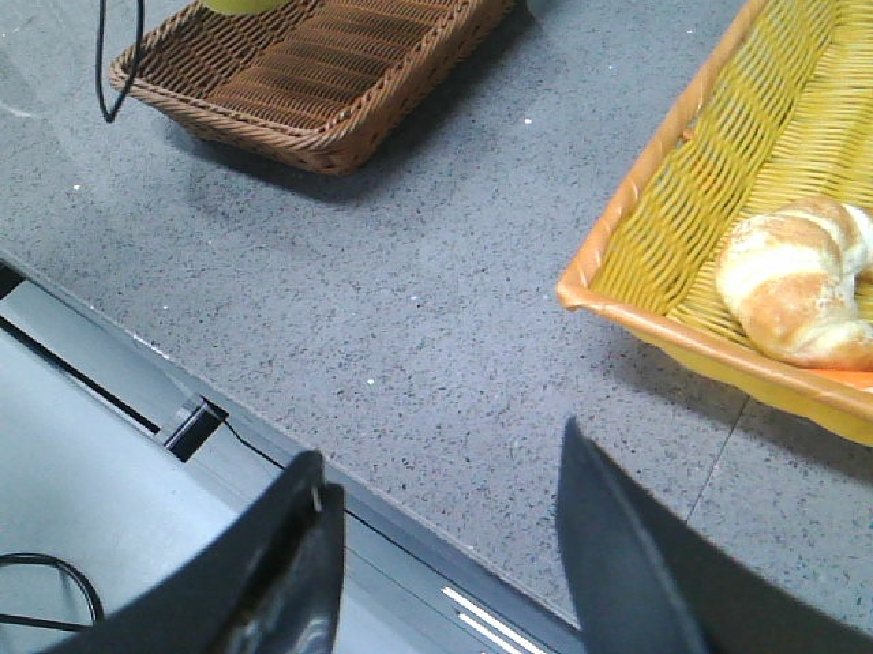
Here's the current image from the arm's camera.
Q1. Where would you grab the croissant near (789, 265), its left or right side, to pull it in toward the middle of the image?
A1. left

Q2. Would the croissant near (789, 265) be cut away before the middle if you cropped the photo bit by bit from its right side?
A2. yes

